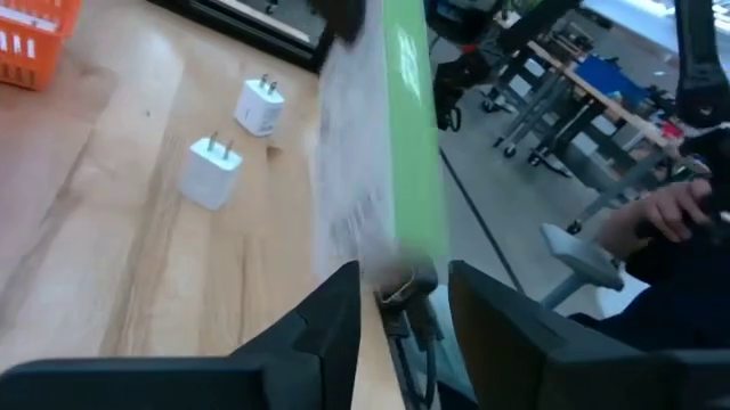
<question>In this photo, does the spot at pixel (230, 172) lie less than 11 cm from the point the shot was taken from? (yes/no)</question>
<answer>No.</answer>
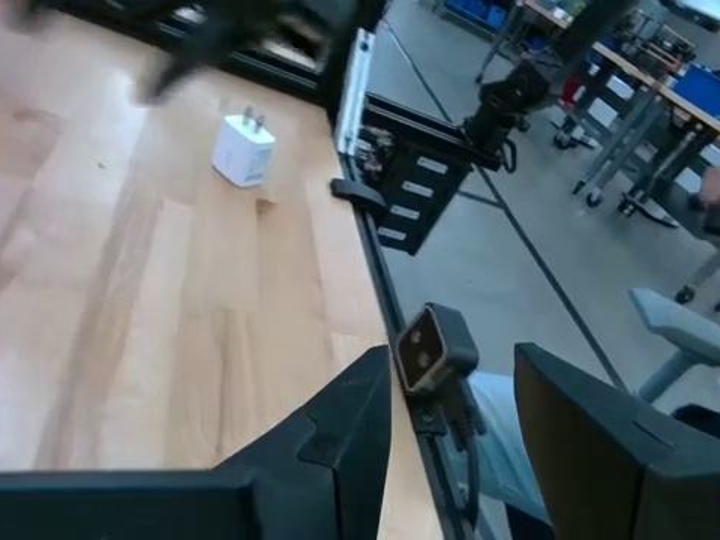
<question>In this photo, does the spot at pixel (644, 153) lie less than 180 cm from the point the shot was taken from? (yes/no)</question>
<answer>No.</answer>
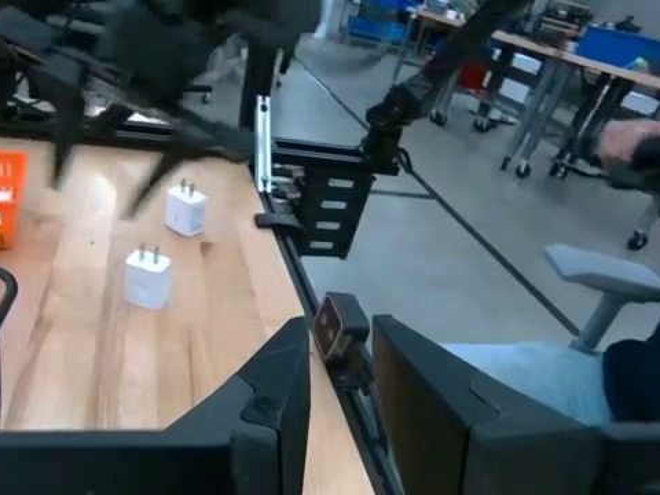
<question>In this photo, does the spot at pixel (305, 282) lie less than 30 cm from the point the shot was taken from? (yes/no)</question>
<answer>No.</answer>
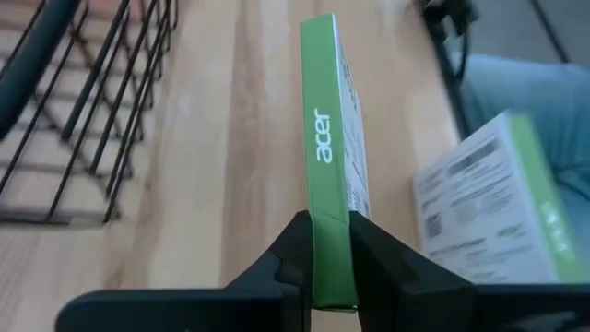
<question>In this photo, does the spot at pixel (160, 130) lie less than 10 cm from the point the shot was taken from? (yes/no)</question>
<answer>No.</answer>
